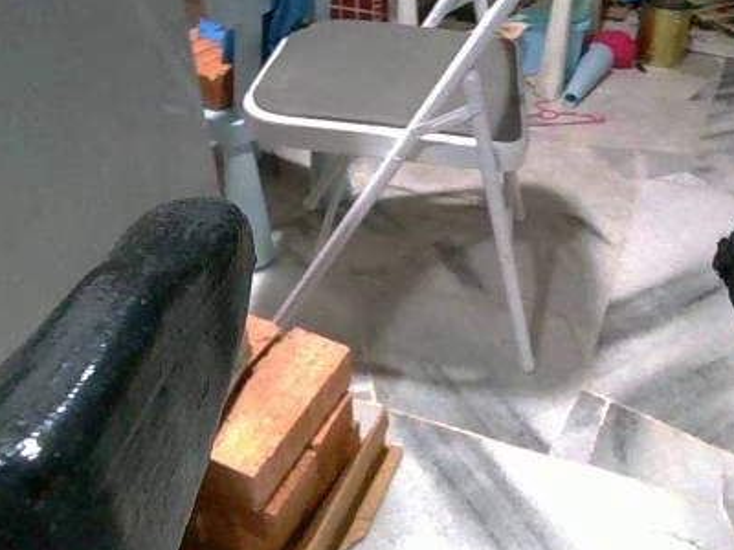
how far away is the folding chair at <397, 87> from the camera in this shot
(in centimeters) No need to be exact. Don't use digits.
One hundred two centimetres.
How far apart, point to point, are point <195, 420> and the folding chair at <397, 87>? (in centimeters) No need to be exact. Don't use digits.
Ninety-eight centimetres.
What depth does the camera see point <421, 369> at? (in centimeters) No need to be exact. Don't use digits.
One hundred fifteen centimetres.
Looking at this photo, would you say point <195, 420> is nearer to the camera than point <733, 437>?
Yes.
